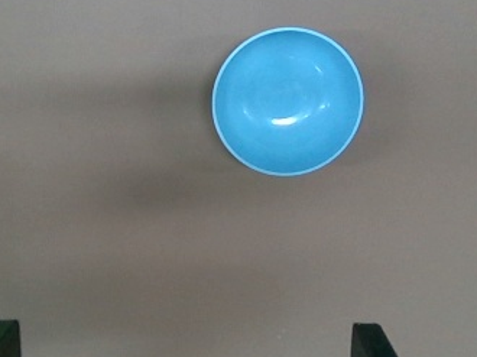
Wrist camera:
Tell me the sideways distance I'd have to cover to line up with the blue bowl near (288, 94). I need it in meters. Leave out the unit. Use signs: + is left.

-0.071

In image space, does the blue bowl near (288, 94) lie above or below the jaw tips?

above

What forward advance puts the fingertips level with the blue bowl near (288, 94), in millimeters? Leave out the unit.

376

